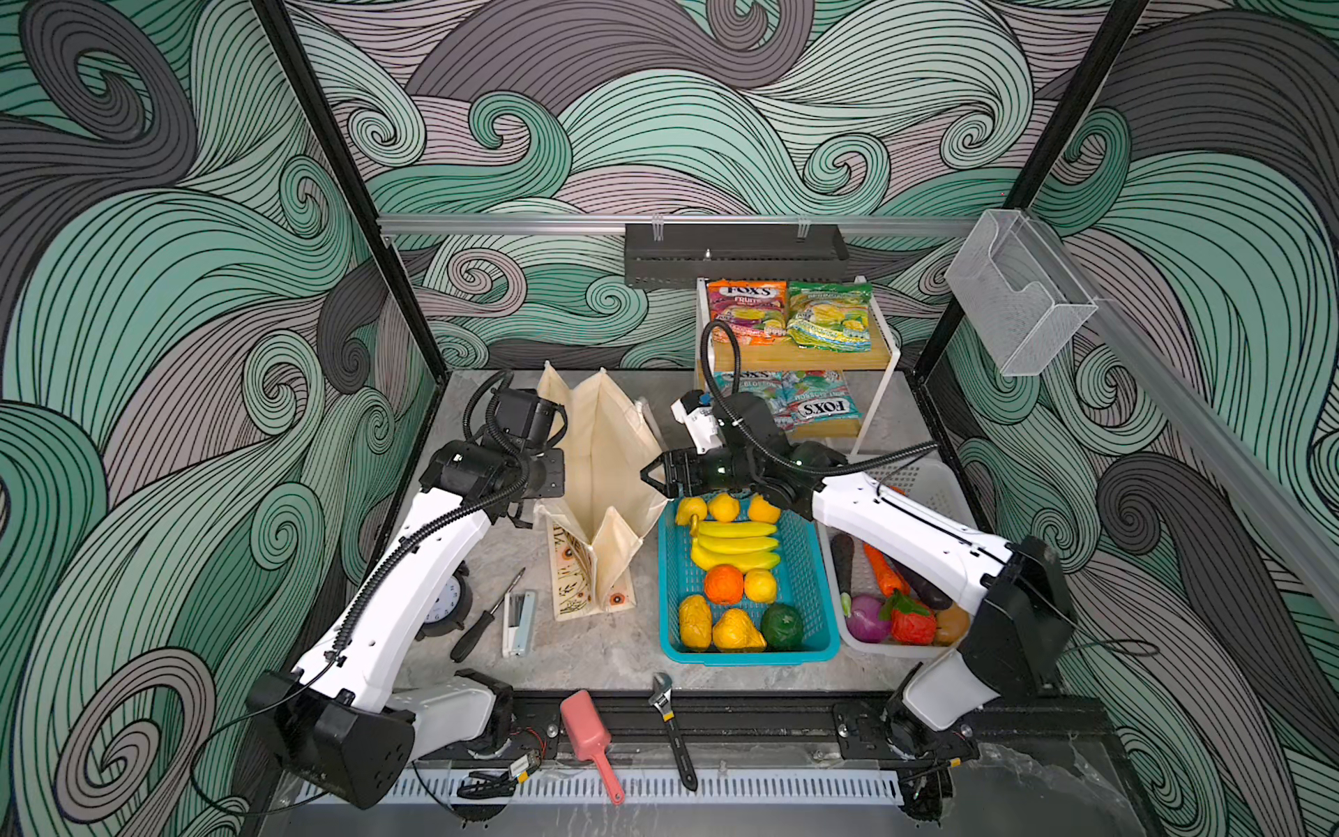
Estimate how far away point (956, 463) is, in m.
1.131
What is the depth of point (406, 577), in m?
0.436
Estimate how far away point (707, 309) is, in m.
0.832
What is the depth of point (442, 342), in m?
1.207
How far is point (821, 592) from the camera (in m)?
0.789
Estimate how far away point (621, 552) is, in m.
0.717
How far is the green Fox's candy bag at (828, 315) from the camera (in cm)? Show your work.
Actual size ≈ 12.1 cm
Edge pixels: (788, 315), (868, 315)
Size in pixels = 868 - 788 = 80 px
Focal length ≈ 510 px
Depth = focal length · actual size / size in pixels = 510 · 12.1 / 80 = 77.1 cm
